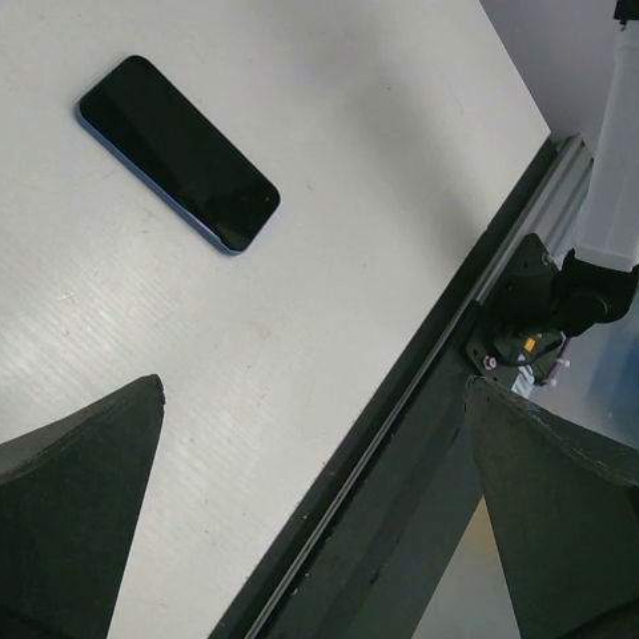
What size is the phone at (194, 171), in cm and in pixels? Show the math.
Actual size: about 14.4 cm
Endpoints: (103, 80), (256, 233)
Size in pixels = sqrt((256 - 103)^2 + (233 - 80)^2) = 216 px
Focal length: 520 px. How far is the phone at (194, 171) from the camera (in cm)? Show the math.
Distance from the camera = focal length * actual size / size in pixels = 520 * 14.4 / 216 = 34.7 cm
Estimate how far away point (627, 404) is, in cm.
71.4
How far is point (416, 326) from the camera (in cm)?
49.8
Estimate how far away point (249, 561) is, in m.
0.378
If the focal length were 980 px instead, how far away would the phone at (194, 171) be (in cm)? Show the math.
Distance from the camera = focal length * actual size / size in pixels = 980 * 14.4 / 216 = 65.3 cm
